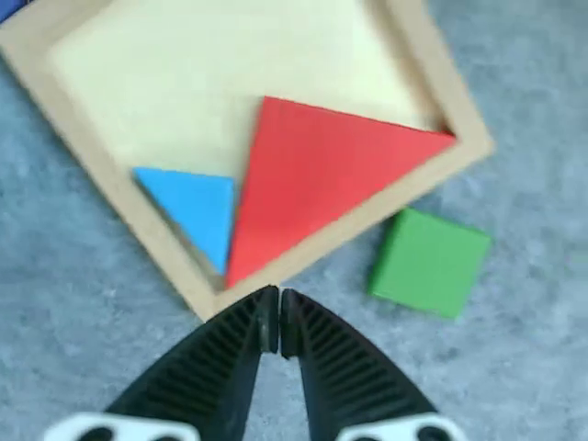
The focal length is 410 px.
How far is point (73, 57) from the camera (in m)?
0.137
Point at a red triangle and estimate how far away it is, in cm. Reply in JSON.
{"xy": [322, 175], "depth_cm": 14.3}
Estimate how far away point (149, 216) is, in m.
0.144
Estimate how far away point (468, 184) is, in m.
0.157
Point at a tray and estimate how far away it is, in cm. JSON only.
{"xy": [231, 73], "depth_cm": 14.2}
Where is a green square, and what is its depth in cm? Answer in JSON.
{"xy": [430, 261], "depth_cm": 15.2}
